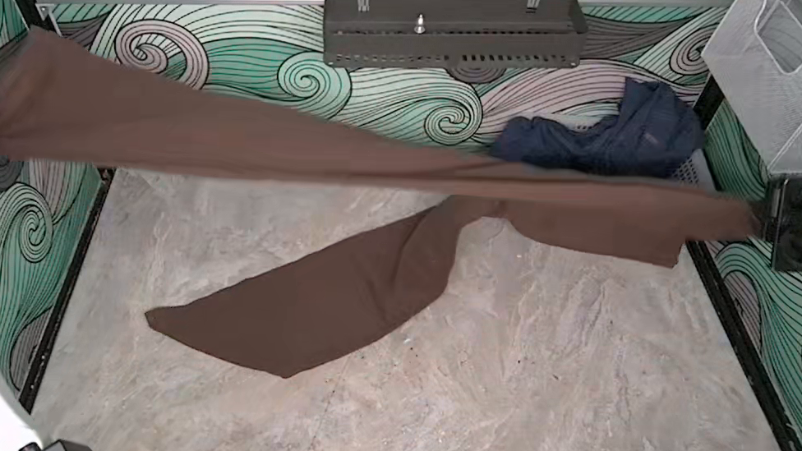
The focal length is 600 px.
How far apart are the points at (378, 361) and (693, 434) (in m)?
0.48
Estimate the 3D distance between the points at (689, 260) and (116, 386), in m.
1.02
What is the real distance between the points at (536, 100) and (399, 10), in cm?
37.1
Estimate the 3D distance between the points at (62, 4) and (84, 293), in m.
0.50
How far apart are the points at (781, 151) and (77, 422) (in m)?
1.09
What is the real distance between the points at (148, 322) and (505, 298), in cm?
61.3
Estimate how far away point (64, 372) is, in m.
0.95
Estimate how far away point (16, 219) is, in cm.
98.0
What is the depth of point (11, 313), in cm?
96.1
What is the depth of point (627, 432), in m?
0.89
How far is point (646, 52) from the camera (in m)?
1.11
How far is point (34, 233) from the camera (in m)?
1.03
